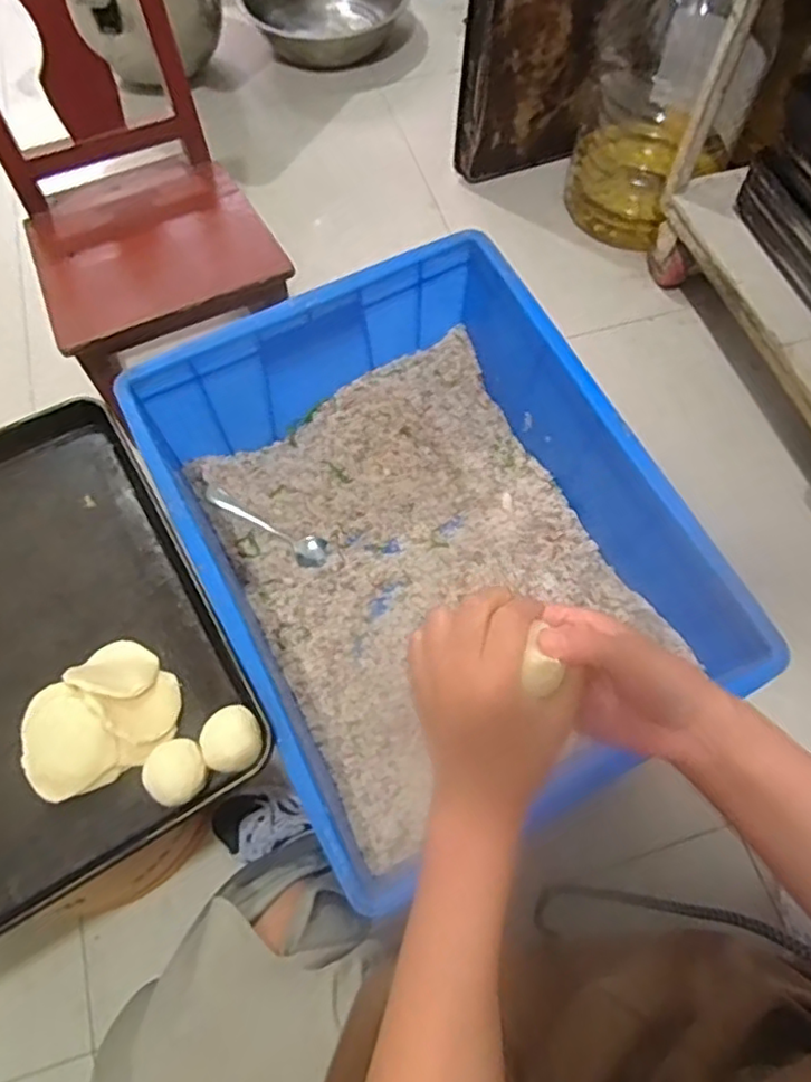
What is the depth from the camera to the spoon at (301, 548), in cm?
79.6
